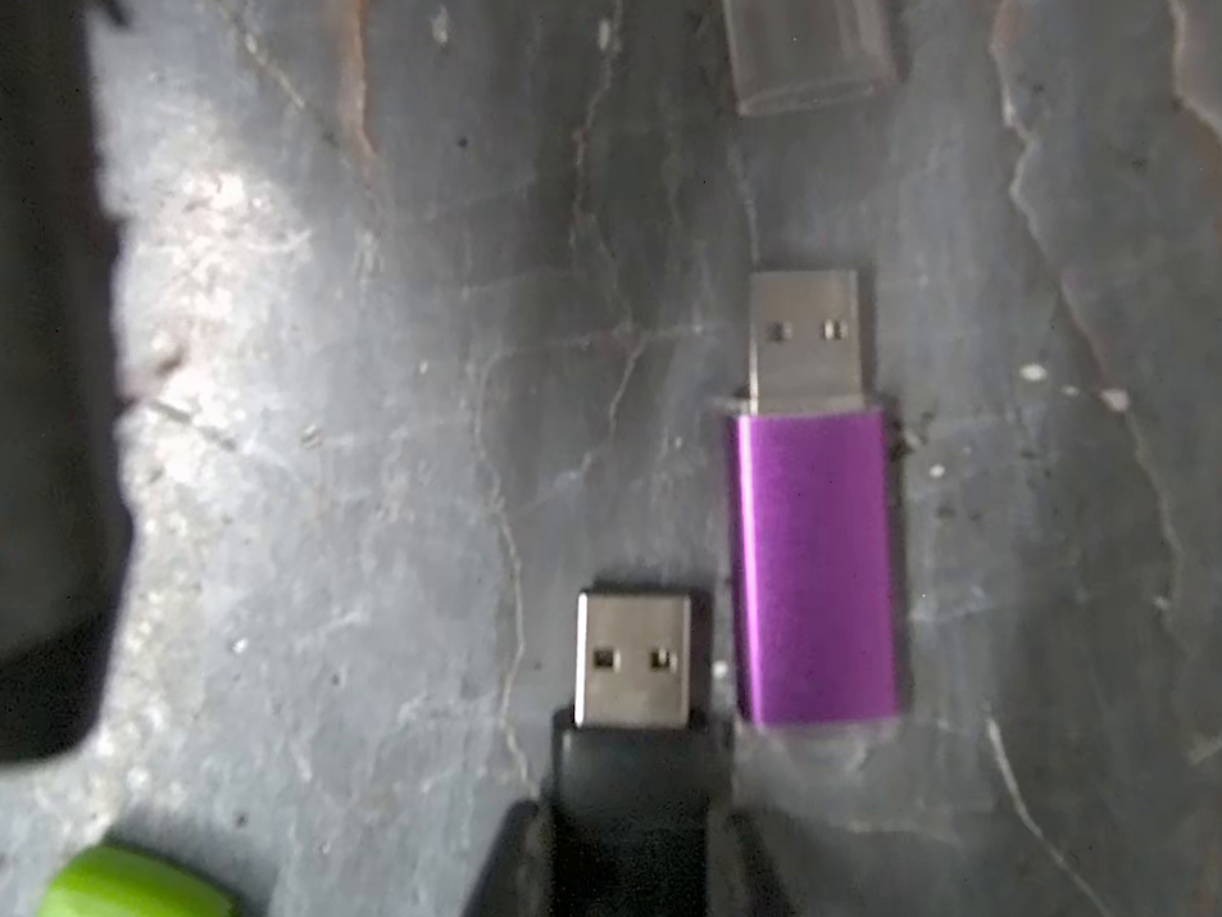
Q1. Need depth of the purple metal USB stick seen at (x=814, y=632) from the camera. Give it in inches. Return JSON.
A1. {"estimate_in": 3.6}

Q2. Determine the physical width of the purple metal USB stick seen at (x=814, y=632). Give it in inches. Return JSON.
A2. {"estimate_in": 0.6}

